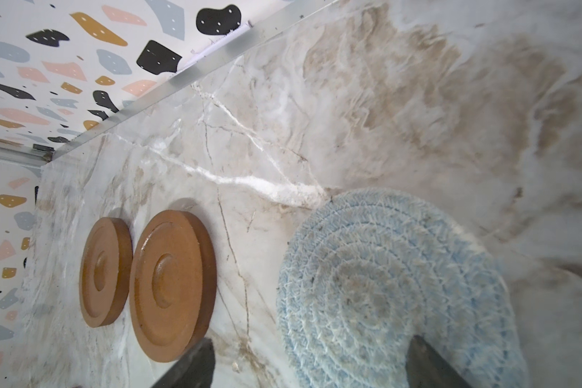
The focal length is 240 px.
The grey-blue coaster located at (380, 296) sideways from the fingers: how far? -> Right: 3.0cm
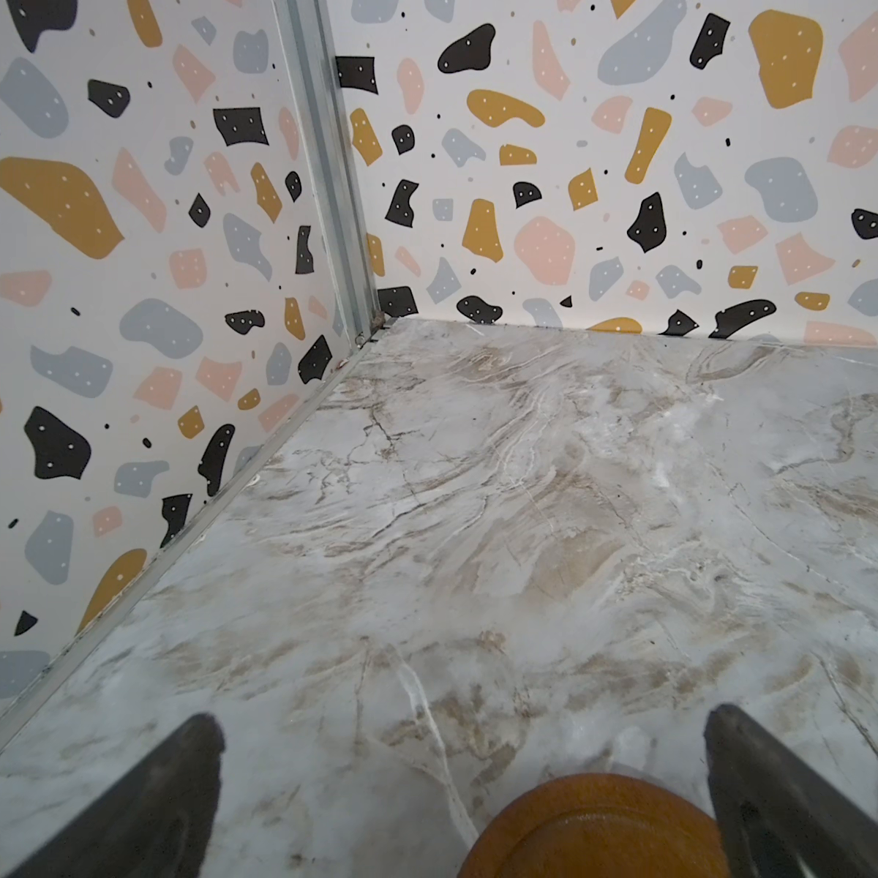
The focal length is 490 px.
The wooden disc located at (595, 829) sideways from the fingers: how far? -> Right: 4.4cm
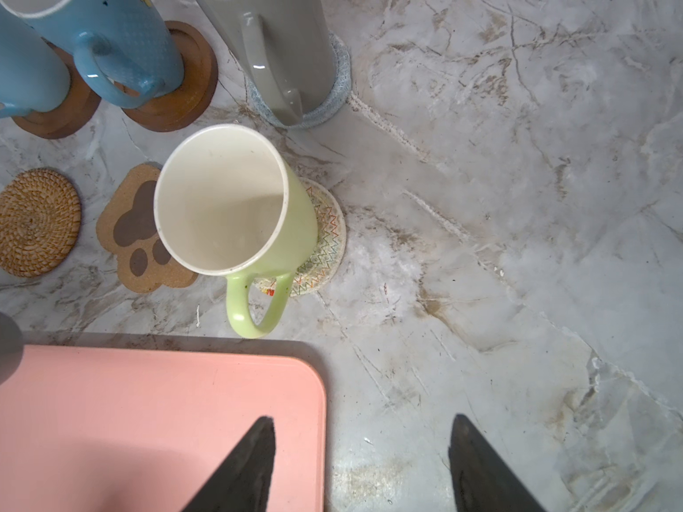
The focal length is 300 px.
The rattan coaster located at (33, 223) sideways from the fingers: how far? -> Left: 34.1cm
